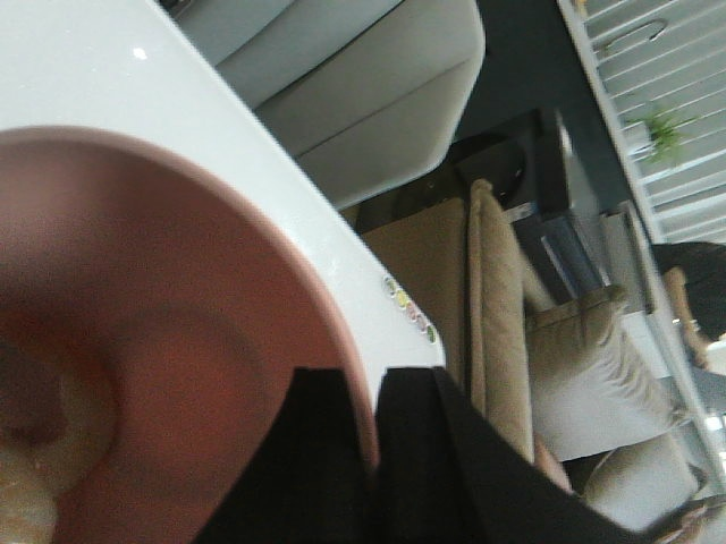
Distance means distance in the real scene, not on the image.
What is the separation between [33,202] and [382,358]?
1.919ft

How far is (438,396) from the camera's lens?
9.7 centimetres

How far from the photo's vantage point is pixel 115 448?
156 millimetres

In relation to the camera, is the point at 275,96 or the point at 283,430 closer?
the point at 283,430

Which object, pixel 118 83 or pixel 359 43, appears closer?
pixel 118 83

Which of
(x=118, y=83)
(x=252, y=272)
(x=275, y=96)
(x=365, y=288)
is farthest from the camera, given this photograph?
(x=275, y=96)

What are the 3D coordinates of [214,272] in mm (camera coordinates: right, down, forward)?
(-40, 3, 144)

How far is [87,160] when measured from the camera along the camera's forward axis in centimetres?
12.2

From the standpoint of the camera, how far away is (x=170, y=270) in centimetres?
14.6

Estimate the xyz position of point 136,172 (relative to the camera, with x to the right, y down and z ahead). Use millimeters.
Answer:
(-52, -20, 126)

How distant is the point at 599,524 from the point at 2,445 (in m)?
0.138

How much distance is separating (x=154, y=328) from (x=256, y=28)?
0.888 m

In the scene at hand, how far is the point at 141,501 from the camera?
14.7cm

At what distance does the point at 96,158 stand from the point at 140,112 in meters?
0.388

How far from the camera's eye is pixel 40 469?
0.472ft

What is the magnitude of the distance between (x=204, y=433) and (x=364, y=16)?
96.8cm

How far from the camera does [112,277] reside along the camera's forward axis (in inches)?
5.77

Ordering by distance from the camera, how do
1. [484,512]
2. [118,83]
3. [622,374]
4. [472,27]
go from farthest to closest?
1. [622,374]
2. [472,27]
3. [118,83]
4. [484,512]

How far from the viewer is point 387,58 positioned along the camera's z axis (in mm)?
1041

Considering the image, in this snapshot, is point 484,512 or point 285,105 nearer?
point 484,512

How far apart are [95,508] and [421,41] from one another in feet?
3.318

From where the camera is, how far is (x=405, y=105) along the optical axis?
107.1 cm

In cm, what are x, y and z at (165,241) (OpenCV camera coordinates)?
(-5.1, -0.5, 14.0)
